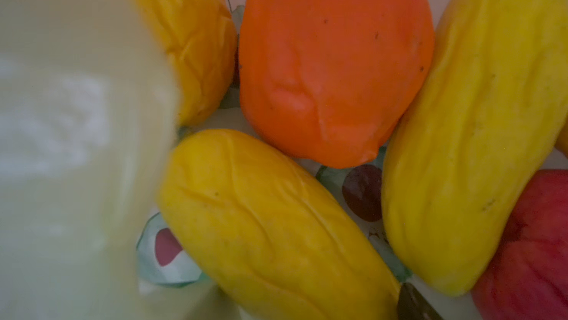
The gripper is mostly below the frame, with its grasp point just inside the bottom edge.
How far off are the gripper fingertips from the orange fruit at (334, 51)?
I'd put it at 81 mm.
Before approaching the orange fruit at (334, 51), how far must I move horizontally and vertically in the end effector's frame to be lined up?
Shift 9 mm to the right and 77 mm up.
